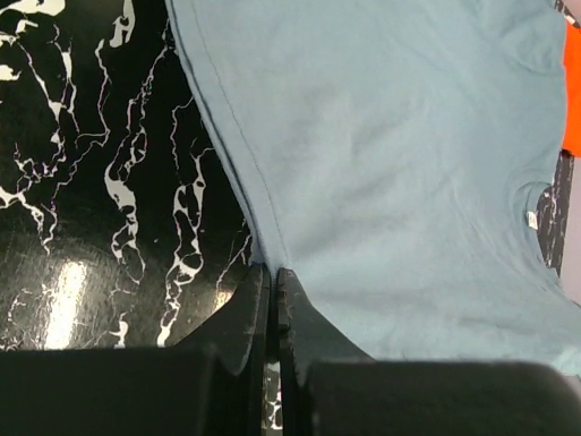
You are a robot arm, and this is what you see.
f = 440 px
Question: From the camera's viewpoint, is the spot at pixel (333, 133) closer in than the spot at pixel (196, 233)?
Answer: No

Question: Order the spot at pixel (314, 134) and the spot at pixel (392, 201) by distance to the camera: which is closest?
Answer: The spot at pixel (314, 134)

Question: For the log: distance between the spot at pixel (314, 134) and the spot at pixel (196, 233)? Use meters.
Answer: Approximately 0.142 m

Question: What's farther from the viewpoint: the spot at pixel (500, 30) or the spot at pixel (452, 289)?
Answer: The spot at pixel (500, 30)

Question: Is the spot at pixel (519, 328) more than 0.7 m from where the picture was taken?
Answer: No

